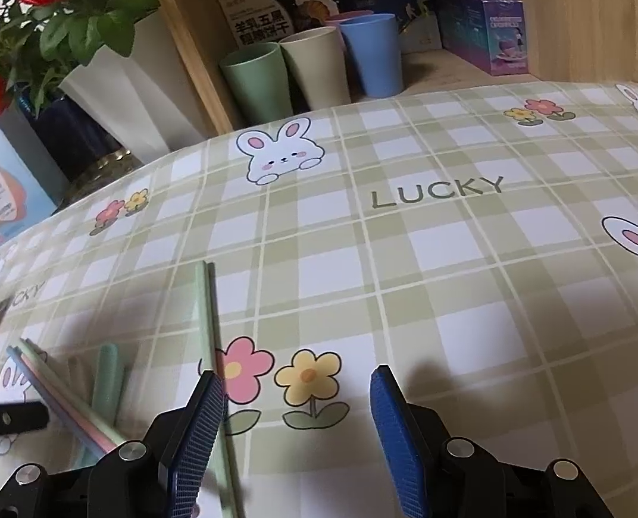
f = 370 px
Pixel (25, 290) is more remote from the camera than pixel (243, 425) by 0.153 metres.
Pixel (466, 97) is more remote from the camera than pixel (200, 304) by 0.126 metres.
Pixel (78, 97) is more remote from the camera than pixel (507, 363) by 0.189 metres.
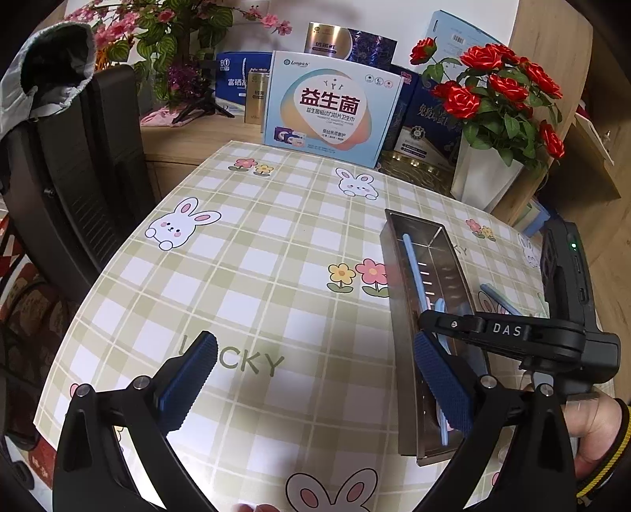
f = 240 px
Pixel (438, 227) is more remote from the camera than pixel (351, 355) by 0.096 metres.
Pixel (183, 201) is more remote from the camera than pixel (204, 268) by 0.063 metres.
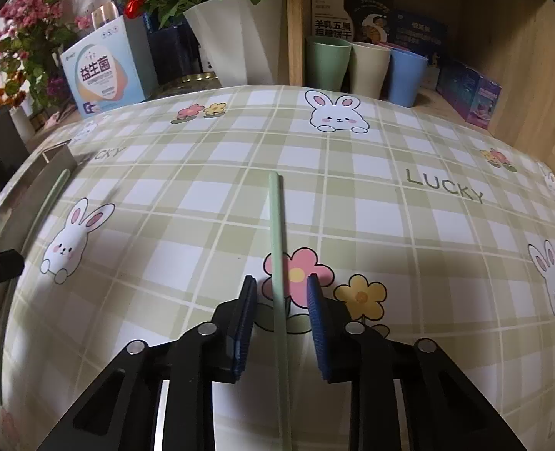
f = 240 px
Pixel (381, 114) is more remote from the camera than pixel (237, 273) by 0.128 metres.
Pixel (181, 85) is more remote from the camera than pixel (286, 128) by 0.238 metres.
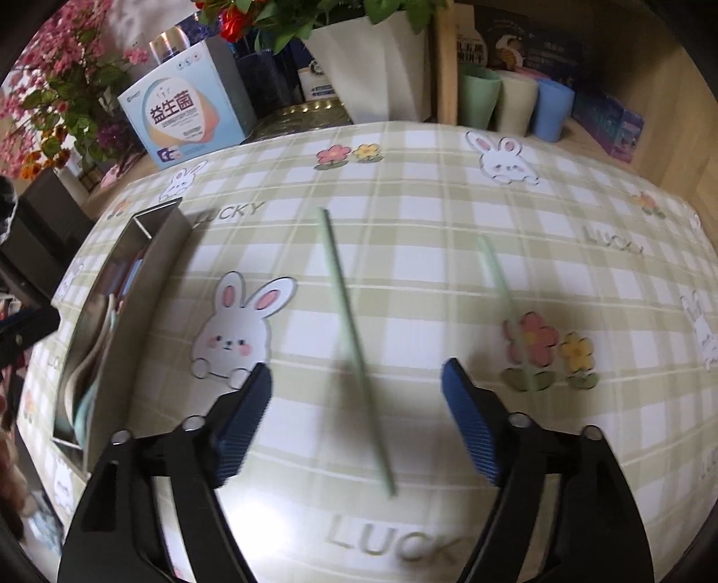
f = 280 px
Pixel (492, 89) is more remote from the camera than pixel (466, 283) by 0.070 metres.
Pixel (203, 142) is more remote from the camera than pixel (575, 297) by 0.278 metres.
